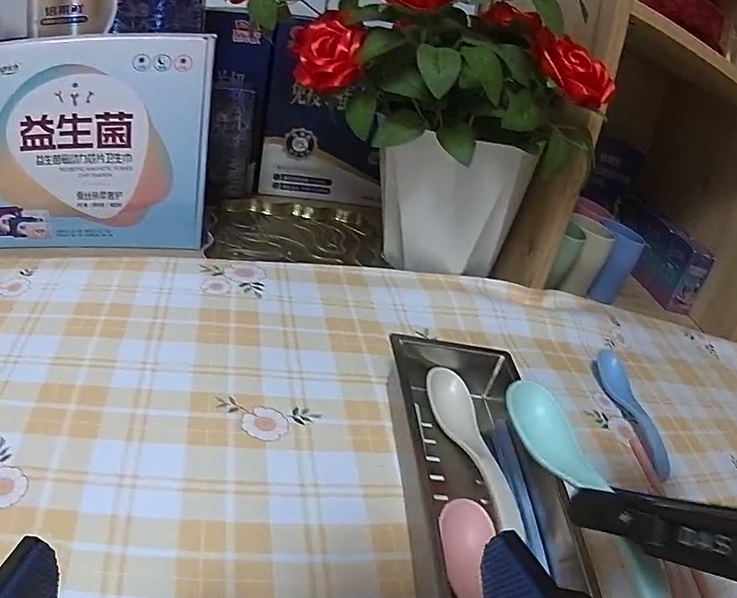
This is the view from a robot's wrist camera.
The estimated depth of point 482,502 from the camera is three hundred nine millimetres.
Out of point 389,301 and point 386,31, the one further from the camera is point 389,301.
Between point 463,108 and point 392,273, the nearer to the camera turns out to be point 463,108.
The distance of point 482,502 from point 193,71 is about four hundred forty-three millimetres.
